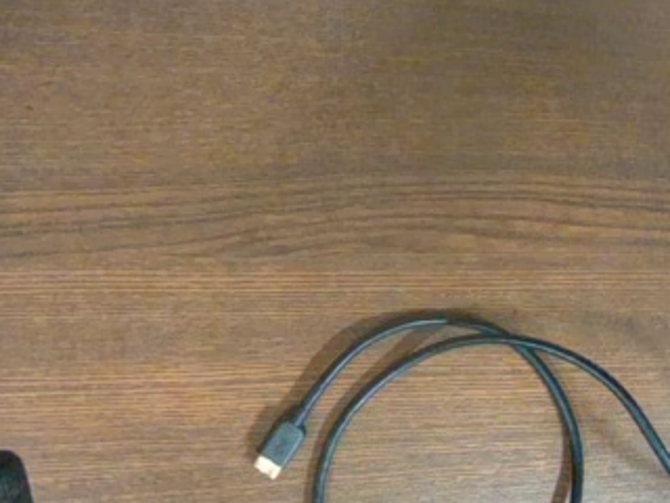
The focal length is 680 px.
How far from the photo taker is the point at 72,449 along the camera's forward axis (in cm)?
31.2

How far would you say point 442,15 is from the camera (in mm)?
383

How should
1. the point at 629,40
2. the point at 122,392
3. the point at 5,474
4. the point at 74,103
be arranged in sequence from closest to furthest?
the point at 5,474, the point at 122,392, the point at 74,103, the point at 629,40

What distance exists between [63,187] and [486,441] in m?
0.242

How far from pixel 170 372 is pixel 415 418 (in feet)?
0.396

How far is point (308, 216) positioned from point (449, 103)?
0.102m

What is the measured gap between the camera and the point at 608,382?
0.348 meters

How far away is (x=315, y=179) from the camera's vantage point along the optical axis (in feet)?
1.159

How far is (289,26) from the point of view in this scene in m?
0.369

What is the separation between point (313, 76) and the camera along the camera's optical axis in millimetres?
365

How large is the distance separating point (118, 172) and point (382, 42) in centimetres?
15.6

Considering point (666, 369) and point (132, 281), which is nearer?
point (132, 281)

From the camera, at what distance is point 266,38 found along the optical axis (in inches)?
14.40

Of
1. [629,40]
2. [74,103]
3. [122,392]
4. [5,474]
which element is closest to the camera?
[5,474]

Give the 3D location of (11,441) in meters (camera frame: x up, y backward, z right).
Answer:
(-0.085, -0.310, -0.144)

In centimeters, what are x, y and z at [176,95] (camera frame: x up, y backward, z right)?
(8.0, -35.3, -8.0)

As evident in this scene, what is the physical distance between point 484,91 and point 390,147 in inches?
2.58

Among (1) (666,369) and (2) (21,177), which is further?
(1) (666,369)

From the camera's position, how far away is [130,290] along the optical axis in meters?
0.330

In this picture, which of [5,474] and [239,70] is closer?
[5,474]

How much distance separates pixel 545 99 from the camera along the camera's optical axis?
381mm

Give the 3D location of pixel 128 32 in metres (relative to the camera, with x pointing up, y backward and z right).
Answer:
(0.113, -0.356, -0.106)

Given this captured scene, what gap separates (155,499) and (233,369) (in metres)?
0.067
